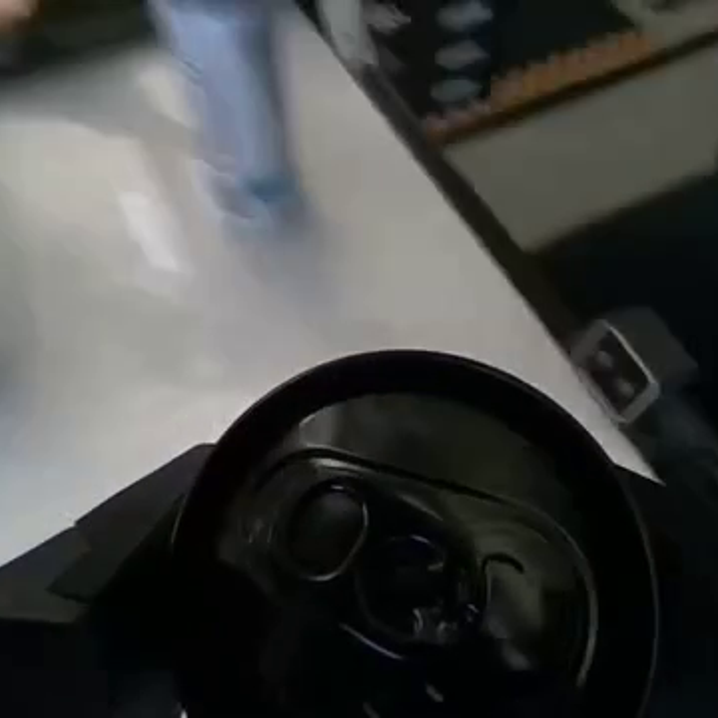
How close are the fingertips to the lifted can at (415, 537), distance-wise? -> About 29 mm.
